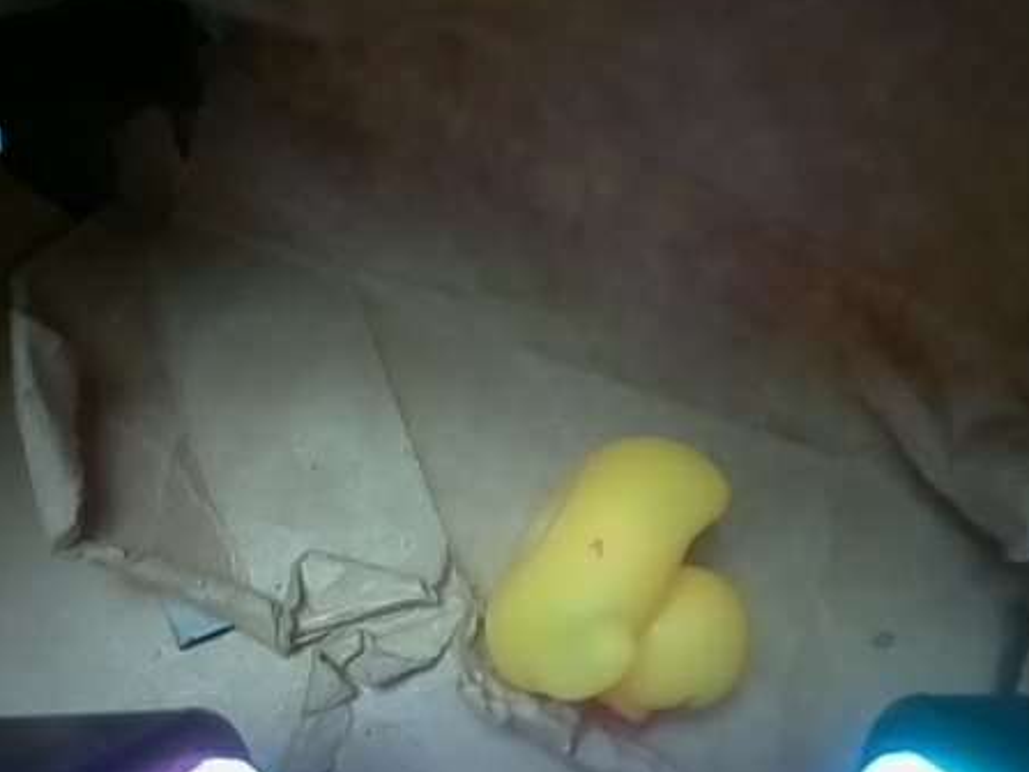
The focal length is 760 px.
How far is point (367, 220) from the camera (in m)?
0.112
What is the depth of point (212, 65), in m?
0.098
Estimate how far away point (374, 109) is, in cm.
10.6
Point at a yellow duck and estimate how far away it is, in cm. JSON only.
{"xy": [601, 616], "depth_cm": 7.6}
